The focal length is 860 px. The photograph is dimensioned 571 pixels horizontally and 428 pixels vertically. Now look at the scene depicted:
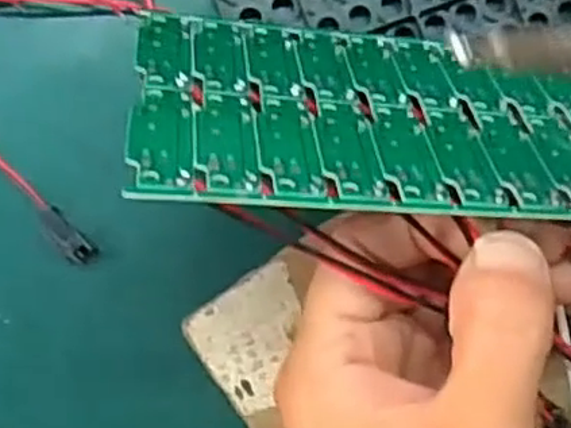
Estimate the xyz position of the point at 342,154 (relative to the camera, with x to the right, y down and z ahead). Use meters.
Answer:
(0.013, -0.014, 0.199)

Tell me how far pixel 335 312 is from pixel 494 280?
40 millimetres

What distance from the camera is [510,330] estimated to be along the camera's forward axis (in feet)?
0.597

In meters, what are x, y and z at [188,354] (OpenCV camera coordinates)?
(-0.030, 0.044, 0.271)

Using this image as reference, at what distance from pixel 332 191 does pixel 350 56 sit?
7.0 centimetres

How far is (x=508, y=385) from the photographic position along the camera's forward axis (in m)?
0.181

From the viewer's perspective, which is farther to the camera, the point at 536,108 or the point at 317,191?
the point at 536,108

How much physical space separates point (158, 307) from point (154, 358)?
0.016 meters

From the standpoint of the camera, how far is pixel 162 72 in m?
0.219

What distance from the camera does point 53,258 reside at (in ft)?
0.885

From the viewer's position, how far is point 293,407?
205 mm

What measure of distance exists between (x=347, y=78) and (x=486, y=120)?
39 millimetres

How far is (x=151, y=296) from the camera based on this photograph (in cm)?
27.1

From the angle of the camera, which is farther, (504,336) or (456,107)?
(456,107)

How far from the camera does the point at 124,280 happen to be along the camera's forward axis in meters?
0.271

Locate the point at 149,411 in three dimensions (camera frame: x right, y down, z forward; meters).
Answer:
(-0.042, 0.061, 0.270)

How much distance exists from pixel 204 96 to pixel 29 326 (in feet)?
0.337

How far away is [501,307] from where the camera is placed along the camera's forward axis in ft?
0.606

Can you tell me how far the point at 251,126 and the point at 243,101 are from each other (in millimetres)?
11

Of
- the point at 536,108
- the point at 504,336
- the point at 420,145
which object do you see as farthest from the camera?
the point at 536,108

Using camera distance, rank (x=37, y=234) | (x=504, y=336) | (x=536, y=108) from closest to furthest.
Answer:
(x=504, y=336) → (x=536, y=108) → (x=37, y=234)

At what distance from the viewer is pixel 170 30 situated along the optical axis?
0.241m

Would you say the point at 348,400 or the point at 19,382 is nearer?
the point at 348,400
